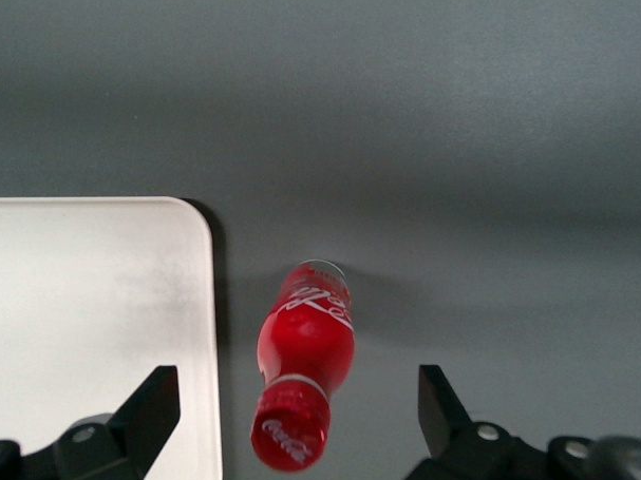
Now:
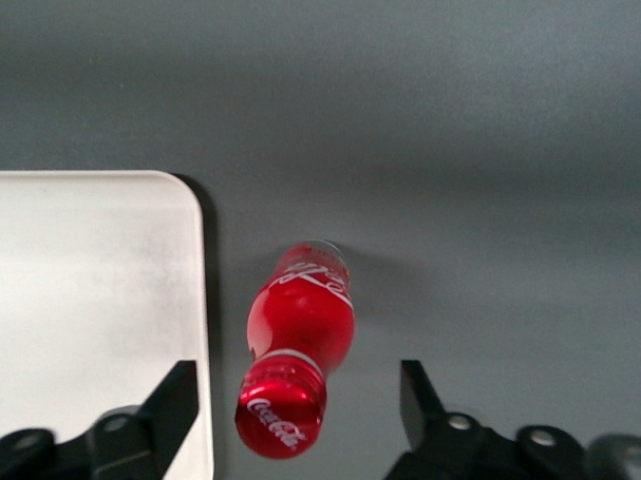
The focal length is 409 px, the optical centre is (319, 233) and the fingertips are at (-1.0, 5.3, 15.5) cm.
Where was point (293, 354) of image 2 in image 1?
[300, 378]
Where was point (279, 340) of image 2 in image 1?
[287, 365]
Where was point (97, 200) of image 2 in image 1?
[113, 224]
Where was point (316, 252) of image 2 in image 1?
[318, 274]
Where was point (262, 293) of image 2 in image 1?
[270, 317]
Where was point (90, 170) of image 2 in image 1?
[106, 196]
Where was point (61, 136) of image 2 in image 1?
[80, 164]
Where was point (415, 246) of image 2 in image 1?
[412, 265]
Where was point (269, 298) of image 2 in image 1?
[277, 323]
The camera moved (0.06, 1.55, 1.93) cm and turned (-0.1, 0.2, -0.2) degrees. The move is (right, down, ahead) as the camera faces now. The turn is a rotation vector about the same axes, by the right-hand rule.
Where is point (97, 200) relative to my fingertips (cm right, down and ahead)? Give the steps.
Match in image 1: (113, 224)
Lens distortion: small
With the camera's turn undone = (113, 224) rotated by (0.1, -0.2, 0.2) degrees = (111, 223)
Parallax in y = 223 - 200 = 23 px
Pixels from centre = 223 - 233 = -10 px
Depth = (focal length * move down - pixels from centre * move ahead) / parallax = (409 * 1.55 - (-10) * 1.93) / 23 = (633.95 - (-19.3)) / 23 = 653.25 / 23 = 28.4 cm
Right of the camera ~ -15.6 cm
Down from the camera ~ -2.3 cm
Offset = (right, down, depth) - fingertips = (-15.6, -2.3, 28.4) - (-1.0, 5.3, 15.5) = (-14.6, -7.6, 12.9) cm
Would closing now pinch that exact spot? no
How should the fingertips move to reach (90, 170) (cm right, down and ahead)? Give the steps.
Match in image 1: (106, 196)
Lens distortion: small
With the camera's turn undone = (106, 196) rotated by (0.1, -0.2, 0.2) degrees = (104, 194)
Parallax in y = 194 - 170 = 24 px
Pixels from centre = 194 - 233 = -39 px
Depth = (focal length * move down - pixels from centre * move ahead) / parallax = (409 * 1.55 - (-39) * 1.93) / 24 = (633.95 - (-75.27)) / 24 = 709.22 / 24 = 29.6 cm
Right of the camera ~ -16.8 cm
Down from the camera ~ -4.6 cm
Offset = (right, down, depth) - fingertips = (-16.8, -4.6, 29.6) - (-1.0, 5.3, 15.5) = (-15.8, -9.9, 14.1) cm
Would closing now pinch that exact spot? no
